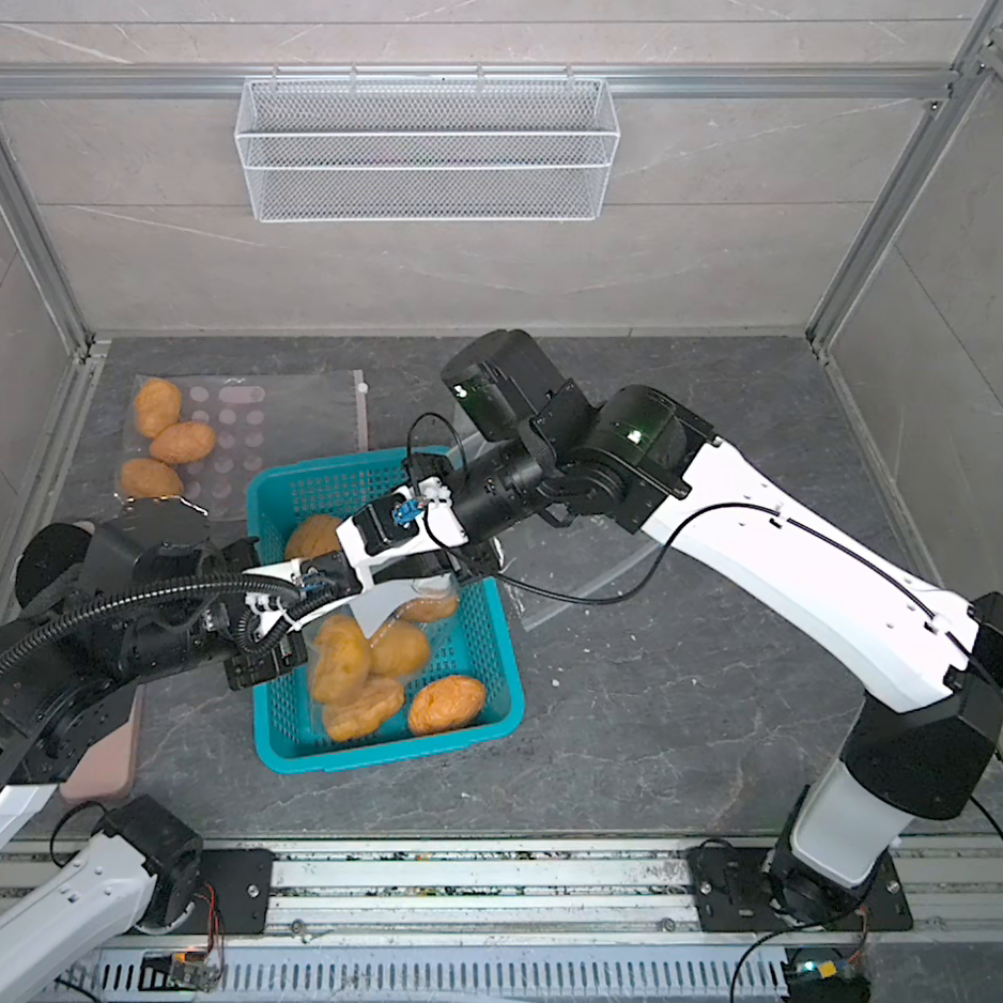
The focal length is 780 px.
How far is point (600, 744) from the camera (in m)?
0.845
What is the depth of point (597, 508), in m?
0.483
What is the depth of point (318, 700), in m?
0.793
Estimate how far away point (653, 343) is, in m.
1.232
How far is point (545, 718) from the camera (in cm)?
86.3
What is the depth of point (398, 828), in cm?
79.4
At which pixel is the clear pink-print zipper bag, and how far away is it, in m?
(196, 442), 1.045 m
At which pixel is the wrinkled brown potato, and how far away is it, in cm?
(158, 400), 108.5 cm
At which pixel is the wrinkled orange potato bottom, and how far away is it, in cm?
(448, 704), 80.9 cm
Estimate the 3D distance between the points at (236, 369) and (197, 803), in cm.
61.1
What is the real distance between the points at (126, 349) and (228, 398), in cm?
21.1
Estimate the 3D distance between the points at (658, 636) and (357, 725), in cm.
37.0
